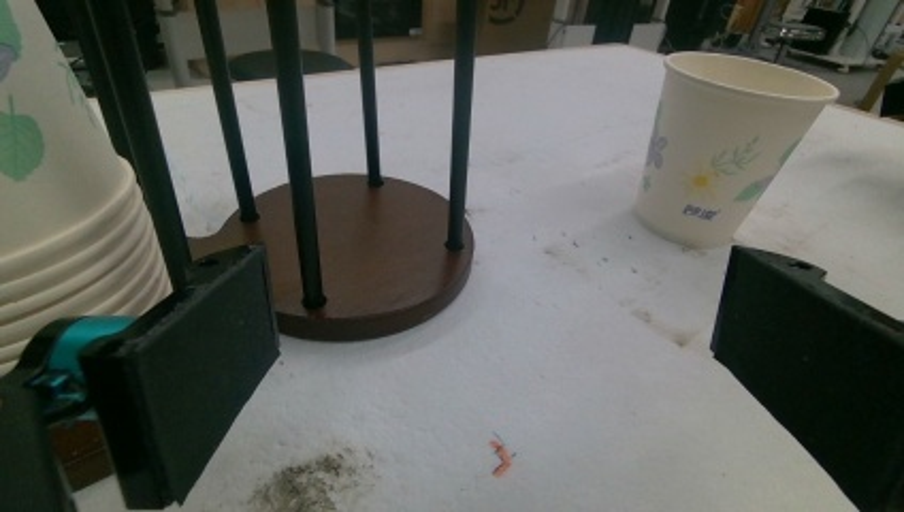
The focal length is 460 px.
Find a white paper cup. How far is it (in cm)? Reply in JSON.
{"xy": [743, 105], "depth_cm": 19.0}
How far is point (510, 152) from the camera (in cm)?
31.1
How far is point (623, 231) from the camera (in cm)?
24.4
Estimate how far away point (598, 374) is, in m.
0.163
